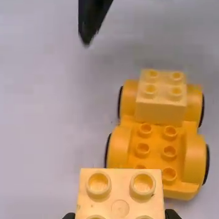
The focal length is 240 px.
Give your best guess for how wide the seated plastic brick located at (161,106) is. 3.2 cm
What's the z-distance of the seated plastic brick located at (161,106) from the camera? 15.2 cm
